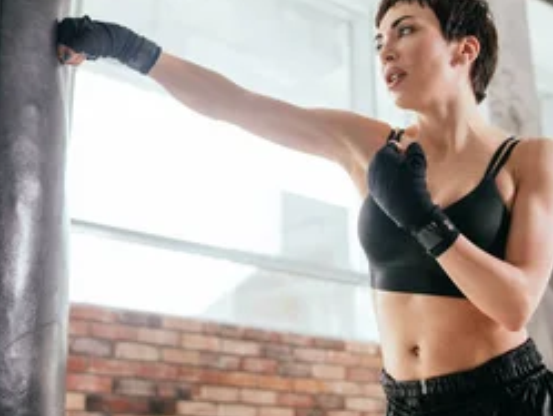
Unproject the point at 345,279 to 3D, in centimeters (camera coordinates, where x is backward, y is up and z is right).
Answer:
(-528, -40, 39)

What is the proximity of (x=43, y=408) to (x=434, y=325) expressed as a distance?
79 cm

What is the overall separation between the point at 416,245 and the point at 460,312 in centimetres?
15

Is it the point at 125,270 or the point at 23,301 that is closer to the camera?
the point at 23,301

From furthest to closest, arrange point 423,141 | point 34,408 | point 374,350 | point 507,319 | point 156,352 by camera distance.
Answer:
point 374,350 > point 156,352 > point 423,141 > point 507,319 > point 34,408

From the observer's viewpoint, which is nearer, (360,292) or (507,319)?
(507,319)

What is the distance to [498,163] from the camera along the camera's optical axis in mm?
1867

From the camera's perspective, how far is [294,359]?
15.8 feet

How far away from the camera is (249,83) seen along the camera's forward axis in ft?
17.1

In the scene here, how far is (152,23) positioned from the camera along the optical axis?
4791mm

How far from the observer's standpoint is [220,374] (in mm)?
4462

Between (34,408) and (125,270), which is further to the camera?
(125,270)

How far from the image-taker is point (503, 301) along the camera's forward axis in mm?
1657

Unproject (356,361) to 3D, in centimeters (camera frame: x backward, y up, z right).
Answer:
(-513, -84, 44)

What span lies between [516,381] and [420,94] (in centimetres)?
63

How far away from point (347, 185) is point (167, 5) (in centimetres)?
156

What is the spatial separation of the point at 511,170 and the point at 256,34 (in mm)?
3661

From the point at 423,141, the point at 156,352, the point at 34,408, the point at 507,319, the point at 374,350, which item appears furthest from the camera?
the point at 374,350

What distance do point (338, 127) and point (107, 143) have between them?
7.97 feet

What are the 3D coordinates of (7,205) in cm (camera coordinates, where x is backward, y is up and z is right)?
(-134, 0, -41)

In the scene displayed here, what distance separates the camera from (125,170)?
4370 mm

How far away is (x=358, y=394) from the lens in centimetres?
509

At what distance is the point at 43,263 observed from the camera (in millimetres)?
1398
